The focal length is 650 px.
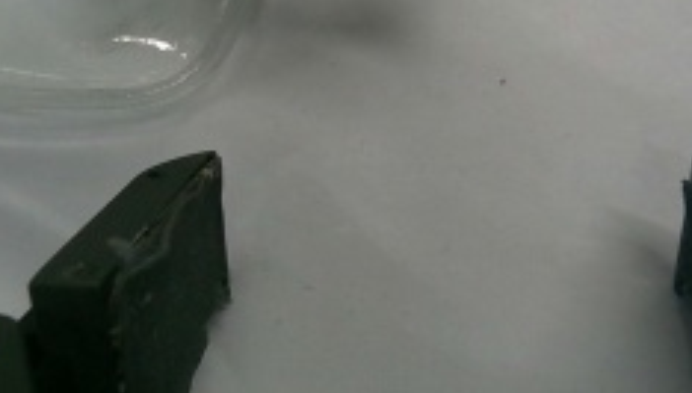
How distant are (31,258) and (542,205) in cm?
8.7

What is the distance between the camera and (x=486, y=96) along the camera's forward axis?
120mm

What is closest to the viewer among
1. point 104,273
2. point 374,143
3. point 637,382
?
point 104,273

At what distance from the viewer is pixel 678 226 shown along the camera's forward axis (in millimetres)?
106

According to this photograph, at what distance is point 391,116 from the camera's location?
119 millimetres

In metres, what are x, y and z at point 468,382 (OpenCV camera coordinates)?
(0.019, 0.028, 0.099)

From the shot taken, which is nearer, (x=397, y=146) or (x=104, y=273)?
(x=104, y=273)

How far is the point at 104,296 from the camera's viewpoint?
6.2 cm

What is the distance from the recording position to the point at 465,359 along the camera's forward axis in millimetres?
100

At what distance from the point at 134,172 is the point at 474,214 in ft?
0.199

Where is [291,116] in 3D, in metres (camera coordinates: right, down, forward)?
(-0.010, -0.015, 0.121)

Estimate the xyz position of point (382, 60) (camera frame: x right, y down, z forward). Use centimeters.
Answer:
(0.8, -2.7, 12.5)

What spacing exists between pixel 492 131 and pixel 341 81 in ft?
0.100

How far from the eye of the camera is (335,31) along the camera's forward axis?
0.129 m

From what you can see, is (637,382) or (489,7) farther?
(489,7)

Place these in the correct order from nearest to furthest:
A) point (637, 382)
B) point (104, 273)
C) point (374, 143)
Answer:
point (104, 273), point (637, 382), point (374, 143)

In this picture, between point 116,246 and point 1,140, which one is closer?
point 116,246

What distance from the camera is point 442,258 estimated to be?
0.107 meters

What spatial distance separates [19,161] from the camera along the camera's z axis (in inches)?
4.73

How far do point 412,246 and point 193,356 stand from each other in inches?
1.66

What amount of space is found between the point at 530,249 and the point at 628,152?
0.089 ft

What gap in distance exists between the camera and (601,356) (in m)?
0.099

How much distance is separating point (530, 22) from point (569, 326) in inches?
2.45
